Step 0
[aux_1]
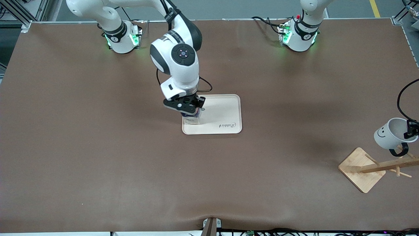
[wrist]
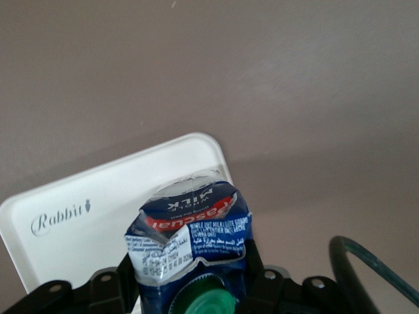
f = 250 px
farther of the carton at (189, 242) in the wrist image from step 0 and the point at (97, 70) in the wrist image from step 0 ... The point at (97, 70) in the wrist image from step 0.
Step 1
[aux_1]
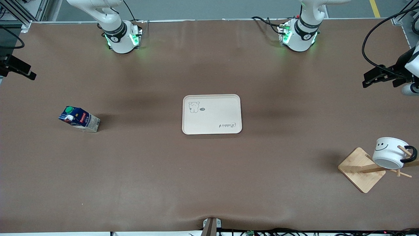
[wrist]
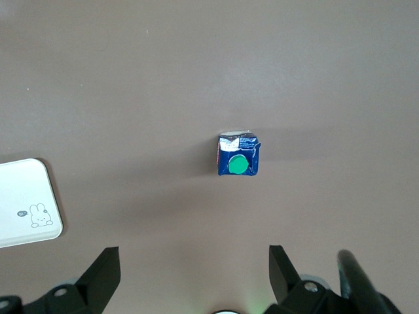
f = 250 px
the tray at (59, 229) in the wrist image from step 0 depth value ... 33.6 cm.
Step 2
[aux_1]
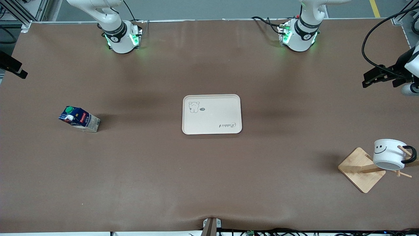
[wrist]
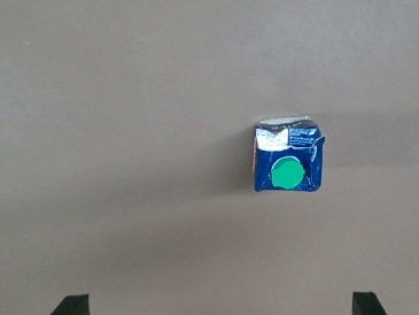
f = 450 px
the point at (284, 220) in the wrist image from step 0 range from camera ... 36.0 cm.
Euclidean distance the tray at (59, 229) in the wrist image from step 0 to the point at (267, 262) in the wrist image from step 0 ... 29.1 cm.
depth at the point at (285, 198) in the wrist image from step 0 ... 35.8 cm.
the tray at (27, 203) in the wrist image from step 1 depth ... 65.5 cm.
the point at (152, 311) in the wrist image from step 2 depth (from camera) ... 70.0 cm.
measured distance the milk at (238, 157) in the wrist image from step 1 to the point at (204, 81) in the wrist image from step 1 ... 25.7 cm.
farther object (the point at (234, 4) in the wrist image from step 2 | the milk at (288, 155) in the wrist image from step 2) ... The point at (234, 4) in the wrist image from step 2.
